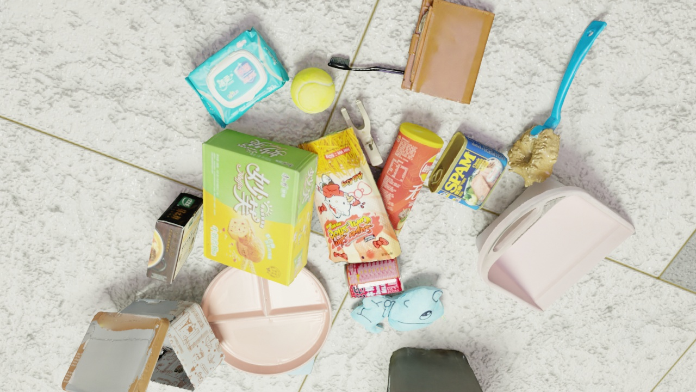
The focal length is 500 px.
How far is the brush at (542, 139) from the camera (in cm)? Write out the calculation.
Edges: (593, 21), (527, 186)
Actual size parallel to the image plane: about 26.4 cm
Size in pixels = sqrt((593 - 527)^2 + (186 - 21)^2) = 178 px
Depth = focal length * actual size / size in pixels = 500 * 26.4 / 178 = 74.2 cm
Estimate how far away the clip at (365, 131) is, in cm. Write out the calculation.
Edges: (345, 108), (372, 165)
Actual size parallel to the image plane: about 9.8 cm
Size in pixels = sqrt((372 - 345)^2 + (165 - 108)^2) = 63 px
Depth = focal length * actual size / size in pixels = 500 * 9.8 / 63 = 77.8 cm
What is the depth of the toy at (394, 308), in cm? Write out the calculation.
Edges: (350, 315), (441, 296)
Actual size parallel to the image plane: about 16.6 cm
Size in pixels = sqrt((441 - 350)^2 + (315 - 296)^2) = 93 px
Depth = focal length * actual size / size in pixels = 500 * 16.6 / 93 = 89.2 cm
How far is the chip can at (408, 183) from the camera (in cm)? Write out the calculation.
Edges: (436, 133), (392, 225)
Actual size parallel to the image plane: about 16.1 cm
Size in pixels = sqrt((436 - 392)^2 + (225 - 133)^2) = 102 px
Depth = focal length * actual size / size in pixels = 500 * 16.1 / 102 = 78.9 cm
